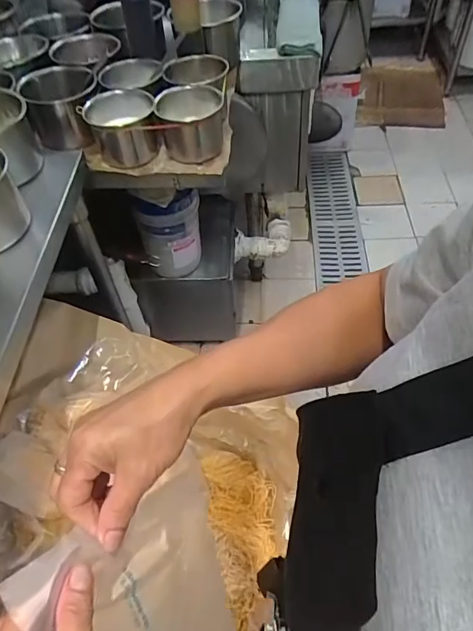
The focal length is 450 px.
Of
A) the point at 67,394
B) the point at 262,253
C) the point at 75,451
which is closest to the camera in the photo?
the point at 75,451

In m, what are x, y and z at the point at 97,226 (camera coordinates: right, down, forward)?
(-0.309, -0.199, 0.996)

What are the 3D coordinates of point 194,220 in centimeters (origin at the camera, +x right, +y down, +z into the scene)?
(-10.3, -23.1, 108.2)

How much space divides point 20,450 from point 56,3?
115.0 cm

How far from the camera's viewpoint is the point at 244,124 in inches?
44.56

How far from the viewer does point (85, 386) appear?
0.777 meters

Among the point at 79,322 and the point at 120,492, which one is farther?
the point at 79,322

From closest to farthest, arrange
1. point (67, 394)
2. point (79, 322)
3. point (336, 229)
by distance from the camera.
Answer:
point (67, 394) → point (79, 322) → point (336, 229)

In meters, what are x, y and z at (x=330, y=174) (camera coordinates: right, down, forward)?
(0.436, -0.653, 2.068)

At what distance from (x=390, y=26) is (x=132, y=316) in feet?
5.755

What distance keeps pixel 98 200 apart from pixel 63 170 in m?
0.163

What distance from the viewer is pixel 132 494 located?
11.51 inches

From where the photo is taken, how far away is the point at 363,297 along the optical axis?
0.360 metres

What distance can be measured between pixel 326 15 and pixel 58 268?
3.567 feet

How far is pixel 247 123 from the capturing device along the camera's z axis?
3.738ft

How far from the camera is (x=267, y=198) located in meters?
1.370

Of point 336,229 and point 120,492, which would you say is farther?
point 336,229

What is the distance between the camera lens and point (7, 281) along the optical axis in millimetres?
652

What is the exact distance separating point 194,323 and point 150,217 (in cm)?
41.0

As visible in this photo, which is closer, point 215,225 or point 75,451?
point 75,451

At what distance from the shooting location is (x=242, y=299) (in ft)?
5.510

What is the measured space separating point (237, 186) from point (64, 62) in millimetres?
573

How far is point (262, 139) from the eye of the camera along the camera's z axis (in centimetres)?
125.7
